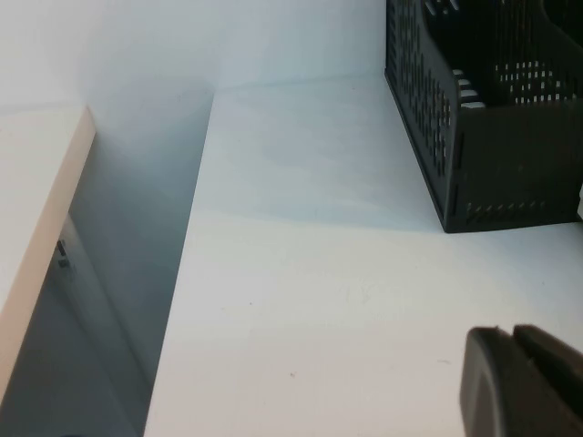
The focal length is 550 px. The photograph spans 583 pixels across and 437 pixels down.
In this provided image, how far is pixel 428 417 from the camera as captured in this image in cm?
27.0

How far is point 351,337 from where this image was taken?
312 millimetres

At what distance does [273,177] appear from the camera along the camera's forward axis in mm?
449

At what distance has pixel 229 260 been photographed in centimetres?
37.4

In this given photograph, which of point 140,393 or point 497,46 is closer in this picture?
point 497,46

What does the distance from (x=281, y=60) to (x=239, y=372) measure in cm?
36.6

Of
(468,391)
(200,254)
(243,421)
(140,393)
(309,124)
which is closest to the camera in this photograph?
(468,391)

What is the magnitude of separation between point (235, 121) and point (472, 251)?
26.8 centimetres

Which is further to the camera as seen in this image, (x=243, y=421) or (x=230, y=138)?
(x=230, y=138)

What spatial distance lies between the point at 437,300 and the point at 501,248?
0.063 meters

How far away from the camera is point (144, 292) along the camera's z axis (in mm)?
755

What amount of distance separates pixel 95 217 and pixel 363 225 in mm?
404

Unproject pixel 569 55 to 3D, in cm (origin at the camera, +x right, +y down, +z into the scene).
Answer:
(18.6, -11.3, 36.5)

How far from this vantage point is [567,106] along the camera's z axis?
12.13 inches

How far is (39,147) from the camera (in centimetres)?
52.8

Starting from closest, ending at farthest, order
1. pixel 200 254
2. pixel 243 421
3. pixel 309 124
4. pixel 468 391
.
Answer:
pixel 468 391 < pixel 243 421 < pixel 200 254 < pixel 309 124

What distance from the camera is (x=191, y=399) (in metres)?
0.293

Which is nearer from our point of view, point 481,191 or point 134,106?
point 481,191

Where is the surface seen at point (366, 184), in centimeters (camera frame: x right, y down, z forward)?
(6.1, -3.2, 42.7)

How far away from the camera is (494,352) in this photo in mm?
97

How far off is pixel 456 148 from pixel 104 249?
0.509 m

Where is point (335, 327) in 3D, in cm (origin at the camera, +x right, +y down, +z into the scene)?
(2.8, 5.9, 31.9)

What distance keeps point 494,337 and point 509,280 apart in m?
0.248
